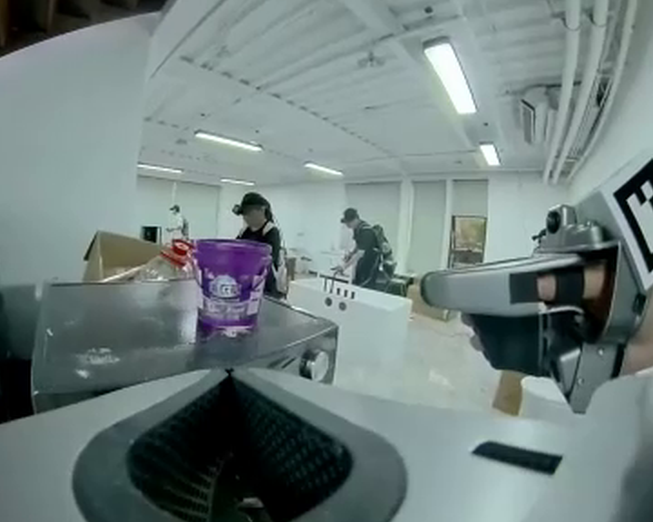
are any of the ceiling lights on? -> yes, several are lit
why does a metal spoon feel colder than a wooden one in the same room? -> metal conducts heat away from your hand faster than wood does.
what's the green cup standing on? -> the cup is purple, not green
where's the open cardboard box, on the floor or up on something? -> it's up on the shiny metal appliance, on the left.
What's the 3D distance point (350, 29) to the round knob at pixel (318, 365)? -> I'd say 248 centimetres.
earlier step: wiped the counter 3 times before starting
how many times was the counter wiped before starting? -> it was wiped 3 times.
